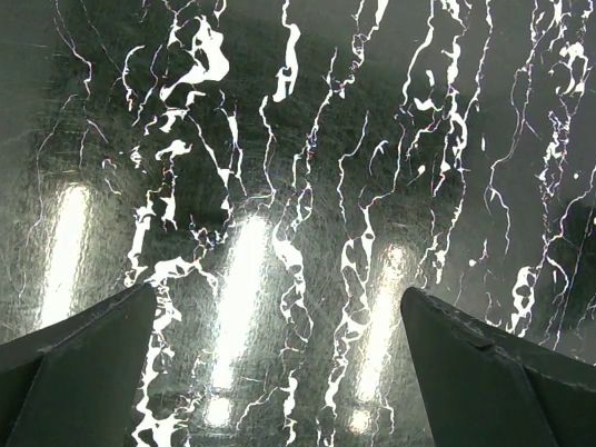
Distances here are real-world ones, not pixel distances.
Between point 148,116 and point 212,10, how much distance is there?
0.258 ft

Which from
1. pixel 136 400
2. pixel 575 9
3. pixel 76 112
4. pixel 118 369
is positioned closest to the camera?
pixel 118 369

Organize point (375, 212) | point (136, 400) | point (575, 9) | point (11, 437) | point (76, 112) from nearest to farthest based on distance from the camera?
point (11, 437)
point (76, 112)
point (136, 400)
point (375, 212)
point (575, 9)

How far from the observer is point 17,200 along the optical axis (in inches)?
9.85

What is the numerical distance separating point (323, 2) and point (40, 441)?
300 millimetres

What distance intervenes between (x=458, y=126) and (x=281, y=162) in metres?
0.14

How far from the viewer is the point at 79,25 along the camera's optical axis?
254 mm

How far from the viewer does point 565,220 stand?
15.05 inches

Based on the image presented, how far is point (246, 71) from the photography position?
0.29 meters

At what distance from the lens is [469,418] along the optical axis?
0.10 meters

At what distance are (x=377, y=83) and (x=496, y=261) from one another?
17.6 cm

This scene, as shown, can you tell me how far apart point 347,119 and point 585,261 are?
262mm

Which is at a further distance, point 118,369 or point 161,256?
point 161,256

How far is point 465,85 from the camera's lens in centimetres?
34.0

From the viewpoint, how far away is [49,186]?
25.5 centimetres

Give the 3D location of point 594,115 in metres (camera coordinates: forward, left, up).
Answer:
(0.382, -0.255, 0.093)

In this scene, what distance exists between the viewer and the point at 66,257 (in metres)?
0.26

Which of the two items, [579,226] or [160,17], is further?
[579,226]

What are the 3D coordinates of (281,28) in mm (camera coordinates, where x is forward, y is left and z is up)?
(292, 11, 129)

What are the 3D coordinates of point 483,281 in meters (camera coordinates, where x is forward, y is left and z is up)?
(0.360, -0.153, -0.049)

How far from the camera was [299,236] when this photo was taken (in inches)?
12.08

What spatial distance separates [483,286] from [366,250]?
11.3 centimetres

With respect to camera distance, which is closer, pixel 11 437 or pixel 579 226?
pixel 11 437
